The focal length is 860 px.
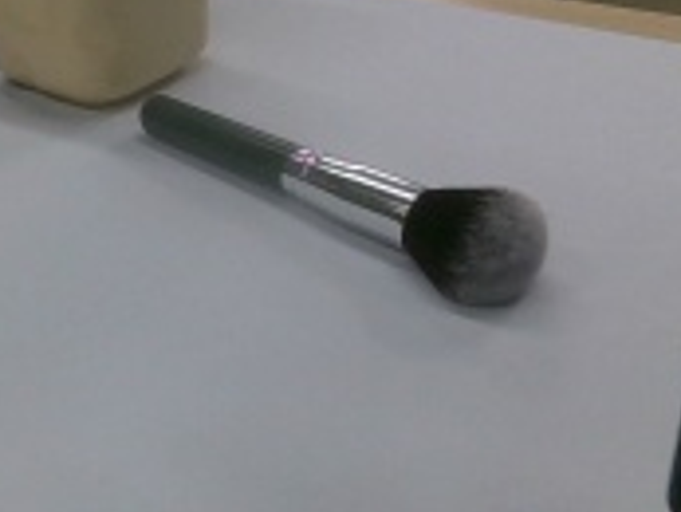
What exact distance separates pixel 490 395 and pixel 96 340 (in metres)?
0.106

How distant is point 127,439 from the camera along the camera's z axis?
8.04 inches

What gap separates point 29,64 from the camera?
0.352 meters

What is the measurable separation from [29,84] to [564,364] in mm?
252

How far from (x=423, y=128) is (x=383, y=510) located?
190 millimetres

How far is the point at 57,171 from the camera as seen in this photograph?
310 millimetres

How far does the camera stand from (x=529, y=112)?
36.3 cm

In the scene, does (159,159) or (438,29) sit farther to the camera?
(438,29)

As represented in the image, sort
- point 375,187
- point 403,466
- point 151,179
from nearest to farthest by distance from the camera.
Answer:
point 403,466 → point 375,187 → point 151,179

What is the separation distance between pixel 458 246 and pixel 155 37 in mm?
176

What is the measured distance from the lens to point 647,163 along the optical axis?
1.085 ft

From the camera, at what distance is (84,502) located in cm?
18.8

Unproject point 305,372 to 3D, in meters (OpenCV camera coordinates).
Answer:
(-0.010, 0.031, 0.228)

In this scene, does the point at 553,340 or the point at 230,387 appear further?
the point at 553,340

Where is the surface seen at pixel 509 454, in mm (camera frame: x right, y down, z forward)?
(38, 47, 210)

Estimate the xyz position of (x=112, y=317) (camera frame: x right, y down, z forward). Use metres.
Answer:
(-0.067, 0.018, 0.243)

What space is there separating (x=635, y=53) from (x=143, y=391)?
0.294m

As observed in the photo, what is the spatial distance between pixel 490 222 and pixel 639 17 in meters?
0.318

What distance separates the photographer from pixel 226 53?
16.12 inches

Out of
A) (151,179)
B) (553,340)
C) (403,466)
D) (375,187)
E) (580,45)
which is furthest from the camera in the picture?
(580,45)

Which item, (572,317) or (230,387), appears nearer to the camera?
(230,387)

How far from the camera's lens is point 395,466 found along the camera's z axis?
20.4 centimetres

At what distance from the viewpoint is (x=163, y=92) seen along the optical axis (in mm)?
366
